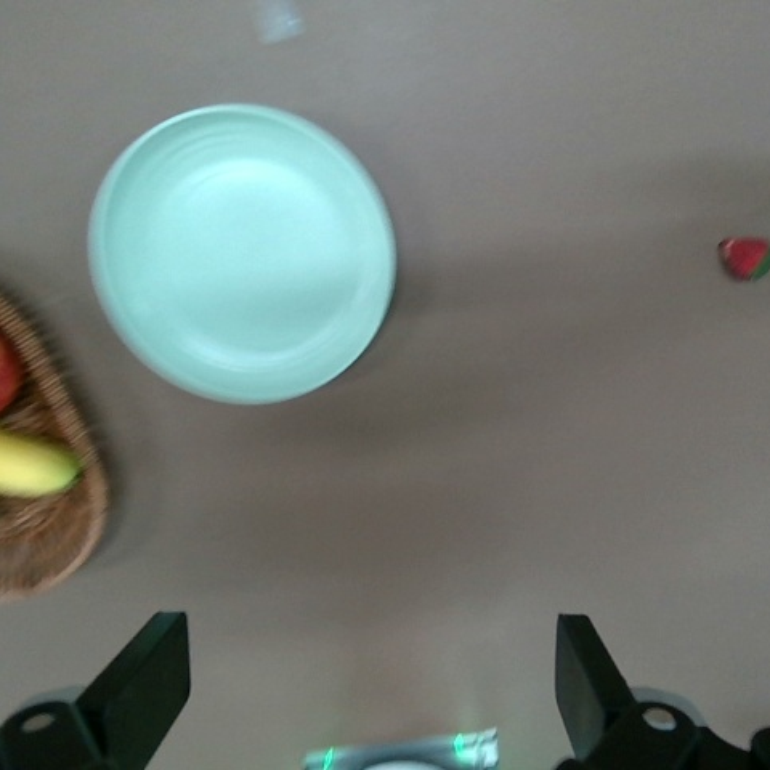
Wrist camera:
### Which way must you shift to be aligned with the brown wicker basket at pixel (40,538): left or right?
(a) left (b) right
(a) left

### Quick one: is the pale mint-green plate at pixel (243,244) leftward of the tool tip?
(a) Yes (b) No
(a) Yes

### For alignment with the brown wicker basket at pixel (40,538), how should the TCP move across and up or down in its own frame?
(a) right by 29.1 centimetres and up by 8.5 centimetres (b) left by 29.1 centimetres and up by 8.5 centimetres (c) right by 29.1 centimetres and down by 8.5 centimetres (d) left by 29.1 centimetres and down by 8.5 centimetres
(d) left by 29.1 centimetres and down by 8.5 centimetres

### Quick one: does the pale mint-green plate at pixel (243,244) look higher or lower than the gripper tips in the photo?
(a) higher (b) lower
(a) higher

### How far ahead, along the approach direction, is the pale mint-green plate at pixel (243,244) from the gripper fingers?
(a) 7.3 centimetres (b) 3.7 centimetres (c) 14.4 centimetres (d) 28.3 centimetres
(d) 28.3 centimetres

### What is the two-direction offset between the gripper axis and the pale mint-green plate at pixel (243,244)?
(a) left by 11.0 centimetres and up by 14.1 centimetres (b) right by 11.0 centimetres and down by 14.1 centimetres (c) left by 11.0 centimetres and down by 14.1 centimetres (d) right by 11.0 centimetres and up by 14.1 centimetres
(a) left by 11.0 centimetres and up by 14.1 centimetres

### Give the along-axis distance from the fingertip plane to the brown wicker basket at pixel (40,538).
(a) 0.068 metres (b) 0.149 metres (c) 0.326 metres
(c) 0.326 metres

